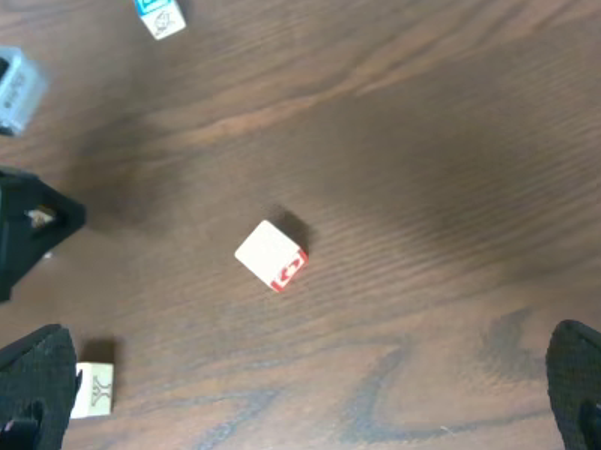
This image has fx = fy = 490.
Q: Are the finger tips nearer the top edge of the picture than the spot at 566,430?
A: yes
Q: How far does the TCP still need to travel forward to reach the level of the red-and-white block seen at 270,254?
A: 7.2 in
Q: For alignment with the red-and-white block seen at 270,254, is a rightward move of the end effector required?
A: no
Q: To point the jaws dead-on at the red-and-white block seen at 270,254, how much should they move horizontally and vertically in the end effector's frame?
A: left by 0.9 in, down by 3.6 in
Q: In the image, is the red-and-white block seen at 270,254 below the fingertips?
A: no
